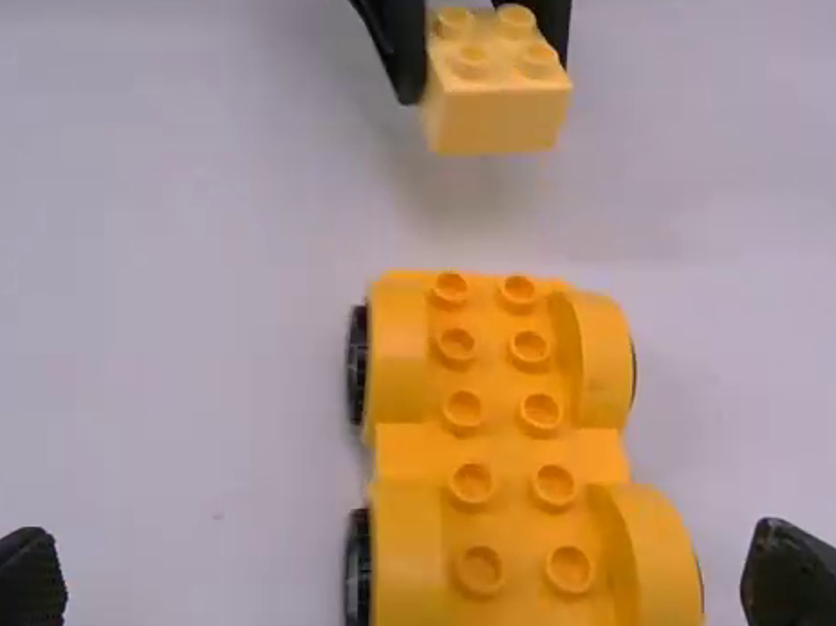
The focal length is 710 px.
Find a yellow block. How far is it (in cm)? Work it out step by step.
Position in the image: (495, 98)
Endpoints: (427, 80), (569, 80)
Span in pixels = 569 − 427 = 142 px
True span ≈ 3.5 cm
Distance = focal length × true span / span in pixels = 710 × 3.5 / 142 = 17.5 cm
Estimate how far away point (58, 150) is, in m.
0.217
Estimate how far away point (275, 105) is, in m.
0.244
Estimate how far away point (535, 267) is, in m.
0.209
